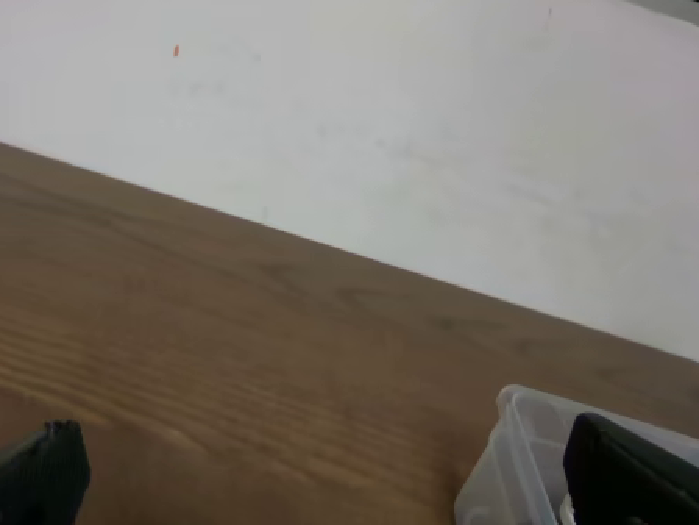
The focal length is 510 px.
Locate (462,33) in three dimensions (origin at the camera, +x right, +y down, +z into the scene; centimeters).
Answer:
(11.5, -23.5, 52.8)

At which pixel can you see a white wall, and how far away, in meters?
[326, 122], 0.569 meters

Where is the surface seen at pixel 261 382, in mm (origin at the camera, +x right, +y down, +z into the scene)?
(-70, 94, 395)

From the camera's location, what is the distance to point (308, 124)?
0.571m

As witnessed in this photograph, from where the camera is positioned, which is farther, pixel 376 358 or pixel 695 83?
pixel 695 83

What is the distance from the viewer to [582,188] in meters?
0.601

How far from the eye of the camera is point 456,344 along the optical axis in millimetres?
541

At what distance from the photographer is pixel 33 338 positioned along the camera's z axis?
0.350 metres

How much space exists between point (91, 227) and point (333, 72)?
0.300 meters

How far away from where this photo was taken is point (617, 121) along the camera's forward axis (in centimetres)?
56.7

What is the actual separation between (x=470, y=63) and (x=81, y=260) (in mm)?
435

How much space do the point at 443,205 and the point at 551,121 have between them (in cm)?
14.6

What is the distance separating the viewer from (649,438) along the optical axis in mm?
338

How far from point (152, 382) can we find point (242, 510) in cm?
11.6

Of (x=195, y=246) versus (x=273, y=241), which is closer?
(x=195, y=246)

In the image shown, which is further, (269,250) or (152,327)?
(269,250)

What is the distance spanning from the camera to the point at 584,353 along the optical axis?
2.037 ft

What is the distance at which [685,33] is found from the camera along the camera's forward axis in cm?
53.1
